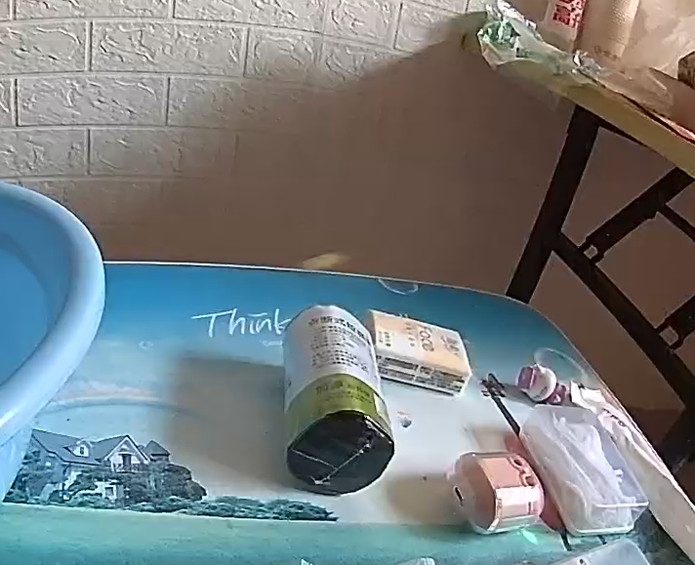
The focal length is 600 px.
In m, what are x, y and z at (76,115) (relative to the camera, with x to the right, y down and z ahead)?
(-0.337, -0.238, 0.724)

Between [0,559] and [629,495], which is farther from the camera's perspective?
[629,495]

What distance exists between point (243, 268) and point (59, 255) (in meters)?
0.221

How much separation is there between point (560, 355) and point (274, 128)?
51.7 cm

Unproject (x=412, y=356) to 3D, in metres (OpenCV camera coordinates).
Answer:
(0.038, 0.042, 0.351)

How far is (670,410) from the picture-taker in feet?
4.751

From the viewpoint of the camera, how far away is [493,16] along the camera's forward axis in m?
0.677

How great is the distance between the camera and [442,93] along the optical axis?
0.859 metres

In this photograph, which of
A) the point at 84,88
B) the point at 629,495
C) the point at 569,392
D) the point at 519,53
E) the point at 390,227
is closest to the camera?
the point at 629,495

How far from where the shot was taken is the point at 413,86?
84.3 cm

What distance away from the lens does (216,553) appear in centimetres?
21.7

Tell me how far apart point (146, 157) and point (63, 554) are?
0.676 metres

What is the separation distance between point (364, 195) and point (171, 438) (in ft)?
2.255

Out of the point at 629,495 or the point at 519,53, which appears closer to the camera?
the point at 629,495

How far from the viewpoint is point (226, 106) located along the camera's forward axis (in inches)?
30.95

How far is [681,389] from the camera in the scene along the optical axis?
2.028 feet

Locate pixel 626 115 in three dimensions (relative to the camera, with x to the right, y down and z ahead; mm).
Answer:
(281, -177, 537)

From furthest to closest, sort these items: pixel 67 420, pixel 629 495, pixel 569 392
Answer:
pixel 569 392, pixel 629 495, pixel 67 420

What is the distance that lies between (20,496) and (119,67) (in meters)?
0.644

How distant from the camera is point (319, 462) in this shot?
9.88 inches

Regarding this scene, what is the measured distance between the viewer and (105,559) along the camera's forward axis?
0.650 ft

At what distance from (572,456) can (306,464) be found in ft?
0.531

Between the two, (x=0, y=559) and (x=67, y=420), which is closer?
(x=0, y=559)
